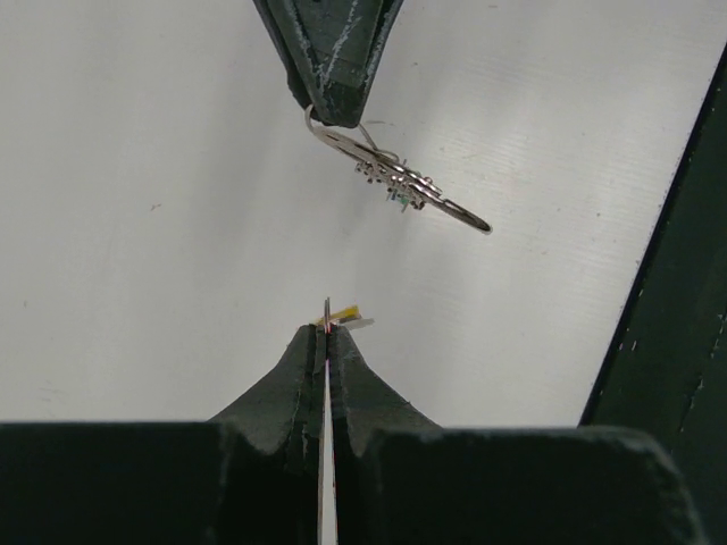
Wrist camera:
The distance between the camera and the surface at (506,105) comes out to 39.8 cm.
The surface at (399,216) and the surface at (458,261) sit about 6.2 cm from each other.
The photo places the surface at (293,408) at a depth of 8.3 cm.
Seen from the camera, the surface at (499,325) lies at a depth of 41.0 cm.
